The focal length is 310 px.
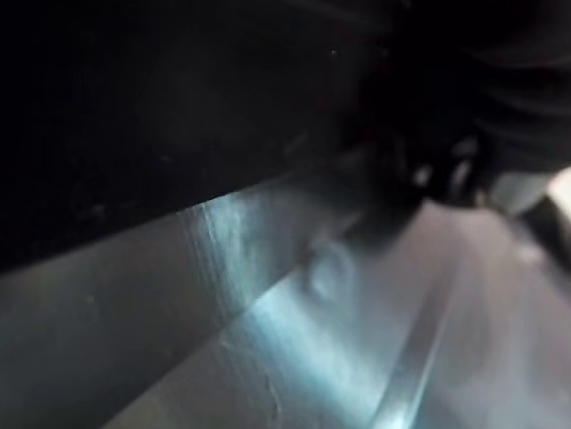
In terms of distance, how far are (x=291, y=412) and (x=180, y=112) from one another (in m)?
0.087

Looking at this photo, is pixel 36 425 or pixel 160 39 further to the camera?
pixel 36 425

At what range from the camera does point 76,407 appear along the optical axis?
0.104 m

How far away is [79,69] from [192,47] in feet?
0.079

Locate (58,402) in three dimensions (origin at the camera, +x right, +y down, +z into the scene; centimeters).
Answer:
(-7.4, 6.2, 10.3)

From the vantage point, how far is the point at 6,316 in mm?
105

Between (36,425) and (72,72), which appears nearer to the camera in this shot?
(72,72)

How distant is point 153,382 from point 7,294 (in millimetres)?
61

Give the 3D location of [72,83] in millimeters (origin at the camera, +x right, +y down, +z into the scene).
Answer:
(-49, -30, 75)

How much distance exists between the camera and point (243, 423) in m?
0.083

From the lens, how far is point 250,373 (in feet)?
0.275

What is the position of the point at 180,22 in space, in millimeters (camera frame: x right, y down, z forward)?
(-23, -42, 71)

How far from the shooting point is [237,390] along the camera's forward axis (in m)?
0.081

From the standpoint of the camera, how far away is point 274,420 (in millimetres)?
82

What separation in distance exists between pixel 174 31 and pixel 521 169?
129mm

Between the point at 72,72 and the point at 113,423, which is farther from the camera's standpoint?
the point at 113,423

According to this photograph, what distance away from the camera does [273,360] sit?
0.287 feet

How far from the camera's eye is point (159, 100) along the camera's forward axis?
0.079 metres

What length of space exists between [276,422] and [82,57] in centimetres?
9.6

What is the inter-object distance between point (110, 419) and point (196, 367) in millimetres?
39

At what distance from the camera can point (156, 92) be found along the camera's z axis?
0.255 feet
